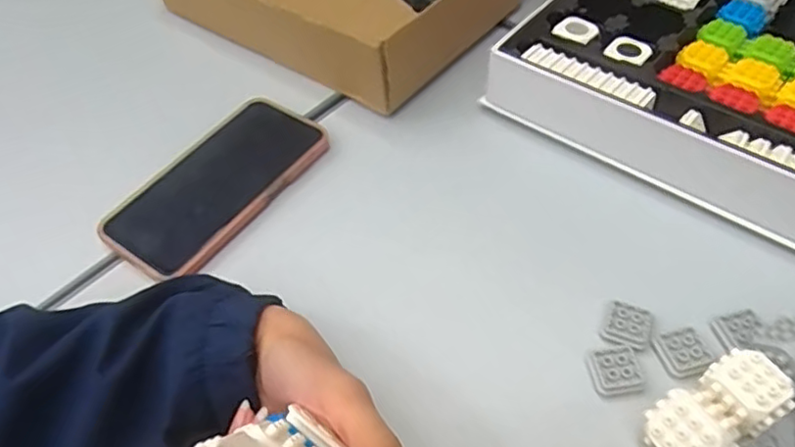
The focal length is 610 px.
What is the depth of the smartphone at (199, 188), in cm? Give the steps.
Edges: (130, 263), (304, 117)
Physical size parallel to the image plane ~ 16.8 cm
Size in pixels = sqrt((304 - 130)**2 + (263 - 117)**2) = 227 px
Distance = focal length * physical size / size in pixels = 610 * 16.8 / 227 = 45.1 cm
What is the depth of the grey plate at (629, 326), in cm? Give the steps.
Edges: (603, 318), (651, 333)
Physical size parallel to the image plane ~ 3.0 cm
Size in pixels = sqrt((651 - 603)**2 + (333 - 318)**2) = 50 px
Distance = focal length * physical size / size in pixels = 610 * 3.0 / 50 = 36.6 cm
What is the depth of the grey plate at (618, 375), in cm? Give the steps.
Edges: (589, 376), (639, 366)
Physical size parallel to the image plane ~ 2.9 cm
Size in pixels = sqrt((639 - 589)**2 + (376 - 366)**2) = 51 px
Distance = focal length * physical size / size in pixels = 610 * 2.9 / 51 = 34.7 cm
